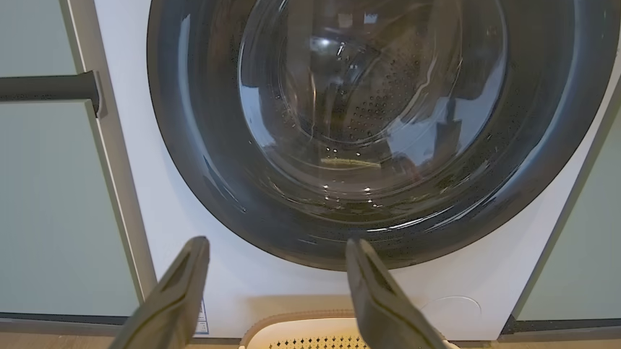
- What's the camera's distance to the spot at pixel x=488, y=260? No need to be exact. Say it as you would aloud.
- fifty-five centimetres
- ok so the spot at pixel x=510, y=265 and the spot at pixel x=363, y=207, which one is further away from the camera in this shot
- the spot at pixel x=510, y=265
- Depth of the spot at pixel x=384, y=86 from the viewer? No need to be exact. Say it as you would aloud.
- forty-four centimetres
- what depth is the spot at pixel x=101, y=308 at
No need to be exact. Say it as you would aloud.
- fifty-seven centimetres
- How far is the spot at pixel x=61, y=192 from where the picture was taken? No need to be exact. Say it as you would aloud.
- forty-six centimetres
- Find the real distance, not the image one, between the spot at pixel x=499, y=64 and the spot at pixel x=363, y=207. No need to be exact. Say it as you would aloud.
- twenty-two centimetres
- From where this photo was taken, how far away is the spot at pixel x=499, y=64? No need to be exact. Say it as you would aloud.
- forty-one centimetres
